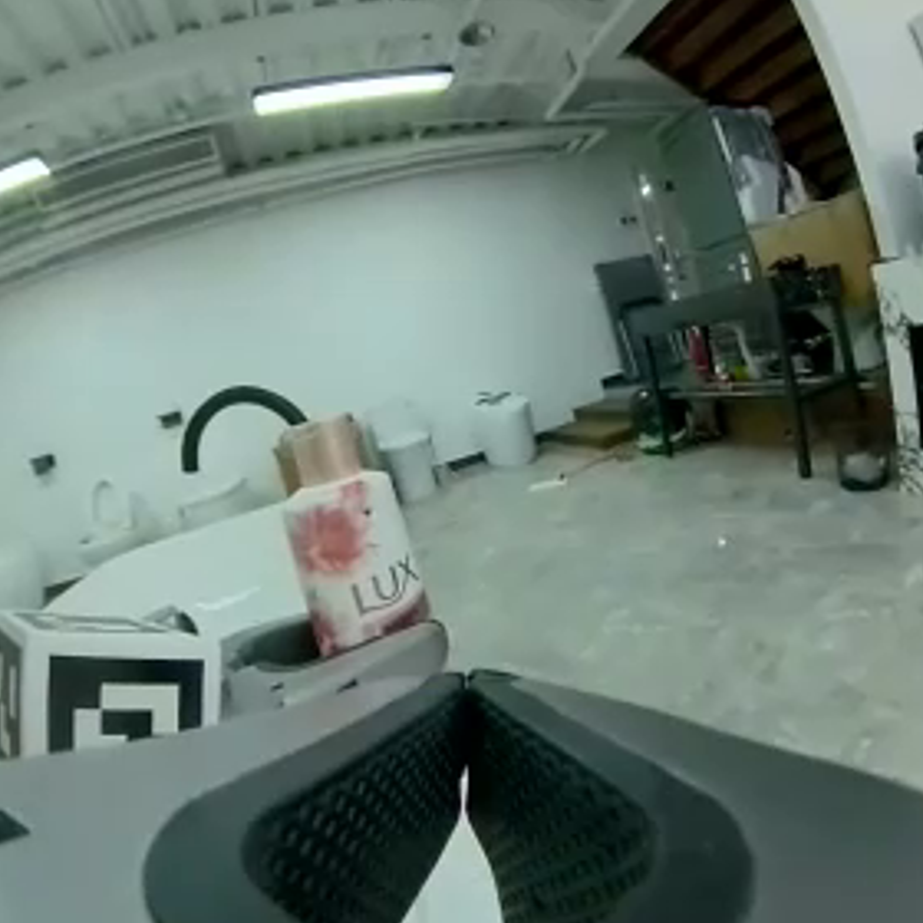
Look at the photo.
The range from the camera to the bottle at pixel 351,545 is 22.3 centimetres.
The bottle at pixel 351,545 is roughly 5.3 centimetres across.
